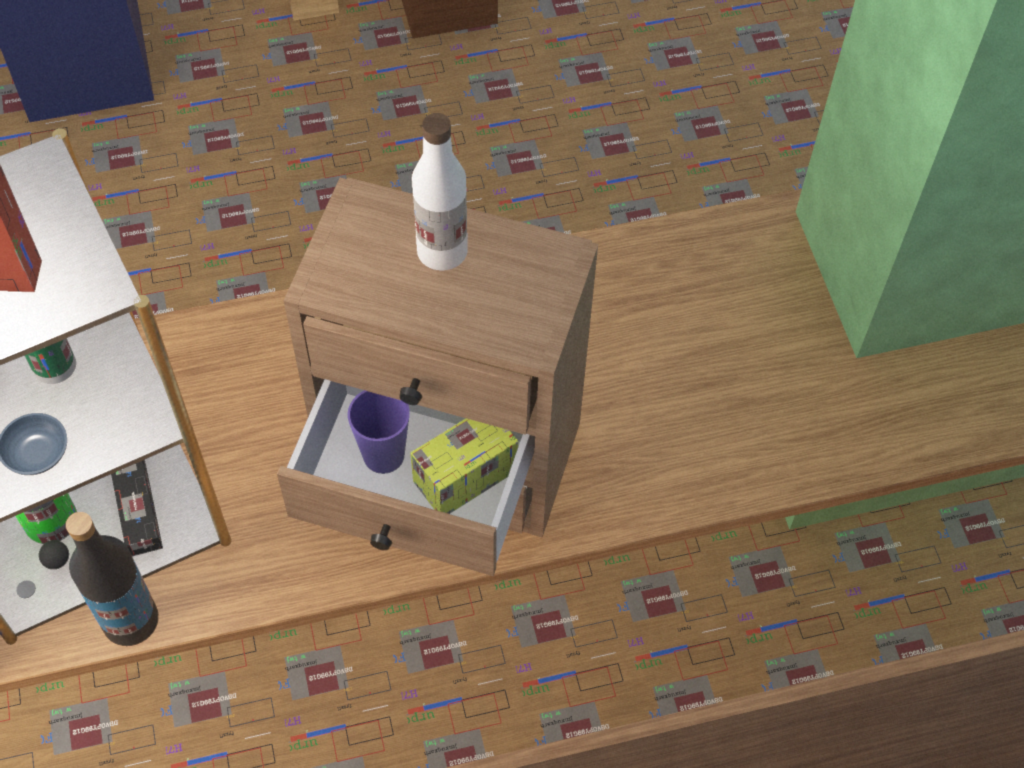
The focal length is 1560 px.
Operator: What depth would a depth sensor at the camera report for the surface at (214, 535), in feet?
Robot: 7.0
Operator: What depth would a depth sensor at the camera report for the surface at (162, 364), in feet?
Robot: 5.7
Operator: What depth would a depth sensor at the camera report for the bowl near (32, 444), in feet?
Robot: 6.1
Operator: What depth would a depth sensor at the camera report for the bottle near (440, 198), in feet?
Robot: 5.6
